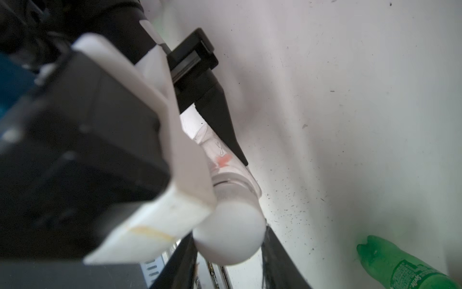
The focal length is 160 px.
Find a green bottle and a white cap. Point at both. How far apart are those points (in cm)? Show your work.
Green bottle: at (393, 267), depth ≈ 23.8 cm
White cap: at (228, 236), depth ≈ 8.1 cm
Gap across the image ≈ 27.4 cm
Depth gap = 23.8 - 8.1 = 15.7 cm
Total distance = sqrt(gap across the image^2 + depth gap^2) = sqrt(27.4^2 + 15.7^2) = 31.6 cm
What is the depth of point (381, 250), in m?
0.269
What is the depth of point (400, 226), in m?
0.304
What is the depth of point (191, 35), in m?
0.089
